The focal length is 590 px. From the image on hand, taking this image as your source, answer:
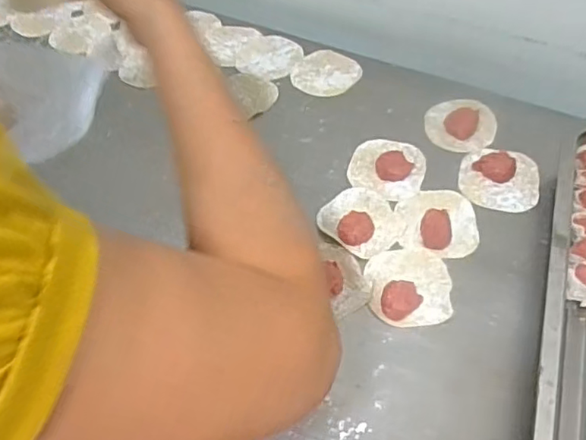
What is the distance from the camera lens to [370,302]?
0.551 meters

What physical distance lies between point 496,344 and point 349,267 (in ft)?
0.492

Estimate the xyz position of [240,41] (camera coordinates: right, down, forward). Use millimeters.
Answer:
(-70, -239, 782)

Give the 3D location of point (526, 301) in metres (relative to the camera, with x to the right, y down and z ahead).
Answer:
(0.218, 0.076, 0.547)

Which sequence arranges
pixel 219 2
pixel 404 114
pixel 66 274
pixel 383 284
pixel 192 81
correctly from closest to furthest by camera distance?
pixel 66 274
pixel 192 81
pixel 383 284
pixel 404 114
pixel 219 2

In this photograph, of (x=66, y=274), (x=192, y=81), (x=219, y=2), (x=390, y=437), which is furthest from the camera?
(x=219, y=2)

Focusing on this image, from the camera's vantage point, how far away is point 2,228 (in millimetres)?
161

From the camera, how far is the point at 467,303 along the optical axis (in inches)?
21.49

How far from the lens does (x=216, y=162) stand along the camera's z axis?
1.082 feet

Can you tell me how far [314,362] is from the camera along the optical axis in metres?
0.290

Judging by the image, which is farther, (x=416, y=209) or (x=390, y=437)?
(x=416, y=209)

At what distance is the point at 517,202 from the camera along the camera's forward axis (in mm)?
608

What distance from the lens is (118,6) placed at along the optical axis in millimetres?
370

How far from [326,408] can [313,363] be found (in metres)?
0.230

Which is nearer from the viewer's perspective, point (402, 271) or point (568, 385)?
point (568, 385)

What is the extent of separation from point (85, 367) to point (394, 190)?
483mm

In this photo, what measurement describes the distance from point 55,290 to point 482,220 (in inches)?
19.96

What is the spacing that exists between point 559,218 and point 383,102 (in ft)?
0.838

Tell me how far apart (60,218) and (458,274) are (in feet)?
1.492

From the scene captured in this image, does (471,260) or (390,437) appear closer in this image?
(390,437)

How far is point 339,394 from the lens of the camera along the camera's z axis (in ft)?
1.666

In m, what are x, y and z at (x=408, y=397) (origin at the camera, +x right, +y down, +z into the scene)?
(0.099, 0.152, 0.499)

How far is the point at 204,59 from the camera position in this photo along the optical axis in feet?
1.175
